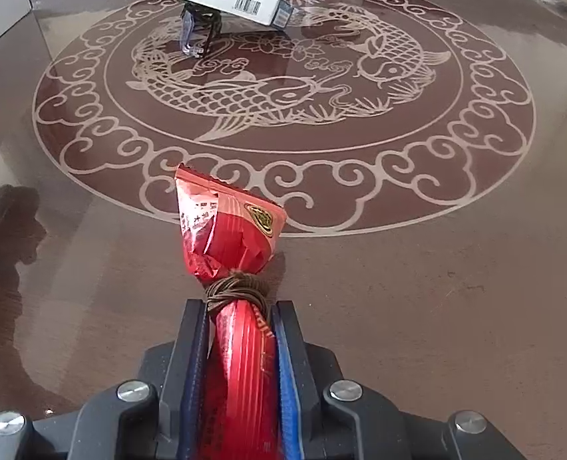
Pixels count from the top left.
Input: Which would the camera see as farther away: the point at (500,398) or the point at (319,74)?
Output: The point at (319,74).
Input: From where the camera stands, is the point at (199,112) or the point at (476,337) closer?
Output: The point at (476,337).
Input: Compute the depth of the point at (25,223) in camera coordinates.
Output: 174 mm.
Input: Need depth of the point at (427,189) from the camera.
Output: 188 mm.
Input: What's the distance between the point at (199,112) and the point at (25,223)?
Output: 114 mm.
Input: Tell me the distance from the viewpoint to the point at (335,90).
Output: 236 mm.
